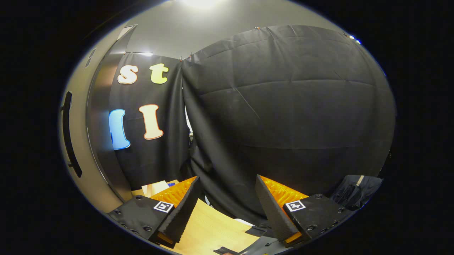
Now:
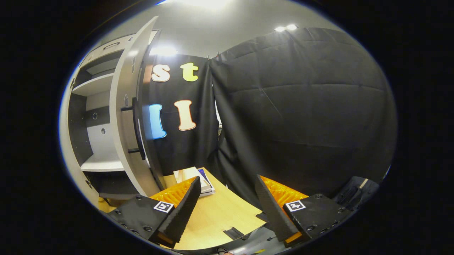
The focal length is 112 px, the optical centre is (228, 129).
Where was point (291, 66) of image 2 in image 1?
[270, 62]
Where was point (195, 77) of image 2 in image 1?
[165, 79]
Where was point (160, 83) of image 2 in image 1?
[125, 85]
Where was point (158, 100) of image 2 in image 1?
[121, 105]
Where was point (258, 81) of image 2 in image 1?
[231, 80]
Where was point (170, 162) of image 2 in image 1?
[137, 175]
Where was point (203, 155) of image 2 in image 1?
[174, 166]
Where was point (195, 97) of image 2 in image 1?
[163, 101]
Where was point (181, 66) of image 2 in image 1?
[151, 67]
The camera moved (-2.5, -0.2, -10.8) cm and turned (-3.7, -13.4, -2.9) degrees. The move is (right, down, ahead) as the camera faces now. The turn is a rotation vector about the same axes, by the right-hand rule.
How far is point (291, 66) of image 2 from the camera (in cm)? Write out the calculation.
Match in image 1: (270, 62)
Lens distortion: too large to triangulate
Estimated depth ≈ 49.6 cm
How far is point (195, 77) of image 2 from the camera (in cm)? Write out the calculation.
Match in image 1: (165, 79)
Lens distortion: too large to triangulate
Estimated depth ≈ 105.8 cm
